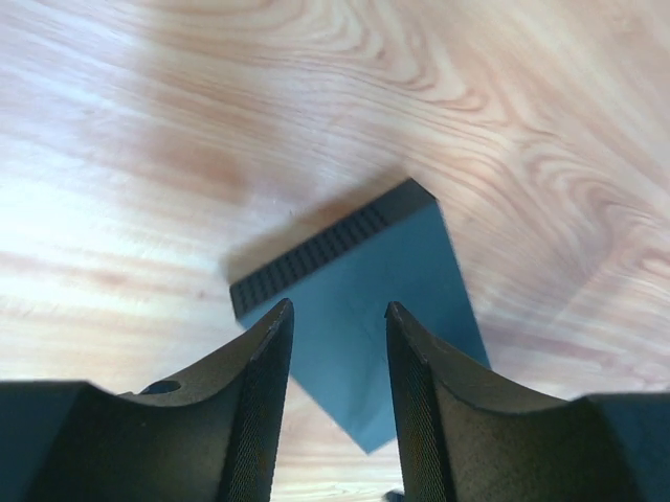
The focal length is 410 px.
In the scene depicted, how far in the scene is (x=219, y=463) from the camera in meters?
0.062

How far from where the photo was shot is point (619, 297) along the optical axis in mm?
318

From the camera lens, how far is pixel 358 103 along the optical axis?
162 millimetres

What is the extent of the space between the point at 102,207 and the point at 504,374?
0.300 metres

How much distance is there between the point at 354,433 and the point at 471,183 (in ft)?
0.532

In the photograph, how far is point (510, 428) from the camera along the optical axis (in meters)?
0.044

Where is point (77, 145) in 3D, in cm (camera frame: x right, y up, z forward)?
(-9.0, 3.7, 13.7)

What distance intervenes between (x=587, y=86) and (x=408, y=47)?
3.98 inches

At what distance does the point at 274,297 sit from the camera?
0.171m

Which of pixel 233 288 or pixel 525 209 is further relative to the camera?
pixel 525 209

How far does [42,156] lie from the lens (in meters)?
0.135

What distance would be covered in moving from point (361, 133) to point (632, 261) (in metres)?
0.247

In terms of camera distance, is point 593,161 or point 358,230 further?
point 593,161

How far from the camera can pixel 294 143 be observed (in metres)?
0.163

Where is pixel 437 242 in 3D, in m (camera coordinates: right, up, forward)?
(0.043, 0.005, 0.184)

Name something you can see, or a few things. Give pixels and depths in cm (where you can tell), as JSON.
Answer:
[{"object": "table", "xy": [157, 157], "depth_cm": 14.8}, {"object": "switch", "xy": [385, 300]}]

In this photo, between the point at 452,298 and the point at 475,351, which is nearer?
the point at 452,298

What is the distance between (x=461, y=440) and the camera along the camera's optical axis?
2.36 inches
